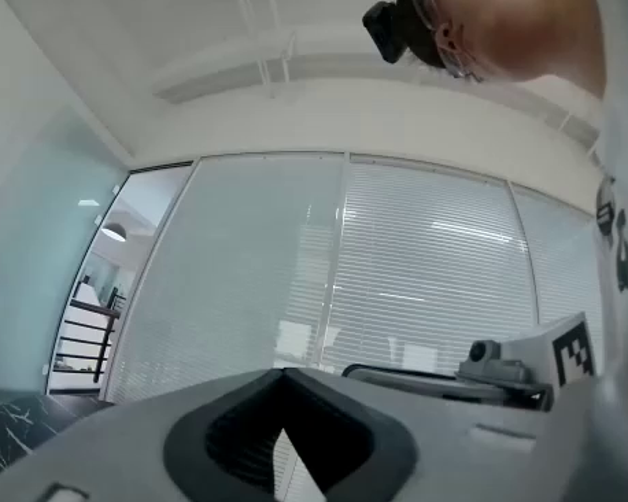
Which one's nearer, the surface at (266, 203) or the surface at (137, 155)? Answer in JSON.
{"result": "surface at (266, 203)"}
I'd like the distance from the camera to the surface at (270, 206). Measure in feet. Answer in JSON.
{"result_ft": 3.8}
Depth to the surface at (354, 132), please. Measure in feet. Answer in JSON.
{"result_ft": 4.5}
what is distance of the surface at (214, 185) to the camera
Measure in feet. Answer in JSON.
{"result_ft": 4.2}
How far away does the surface at (377, 206) sit from the point where this was shot, in feet? Answer in JSON.
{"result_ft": 3.6}
how far away is the surface at (221, 88) from the camera in this shot
Measure in feet. Answer in JSON.
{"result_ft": 6.2}
